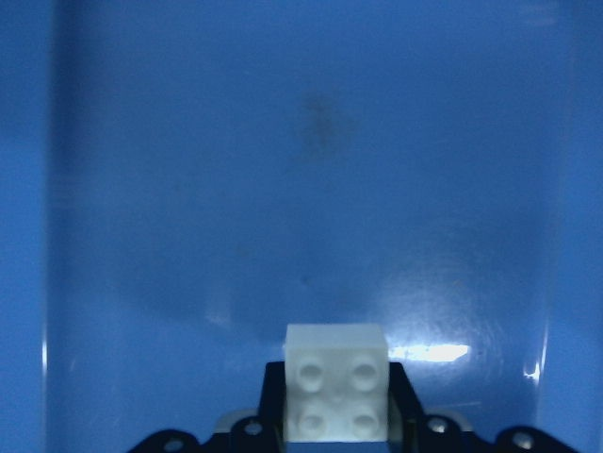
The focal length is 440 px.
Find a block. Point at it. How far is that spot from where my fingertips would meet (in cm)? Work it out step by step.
Where the fingertips would meet: pixel (337, 384), depth ≈ 16.0 cm
Block: pixel (335, 362), depth ≈ 13.8 cm
Ahead = object depth - fingertip depth = 13.8 - 16.0 = -2.2 cm
Right of the fingertips ≈ -0.2 cm
Down from the fingertips ≈ -1.5 cm
Distance = √(ahead² + right² + down²) = √((-2.2)² + (-0.2)² + (-1.5)²) = 2.7 cm
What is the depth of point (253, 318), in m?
0.18
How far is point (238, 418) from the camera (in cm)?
13.6
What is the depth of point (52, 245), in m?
0.18
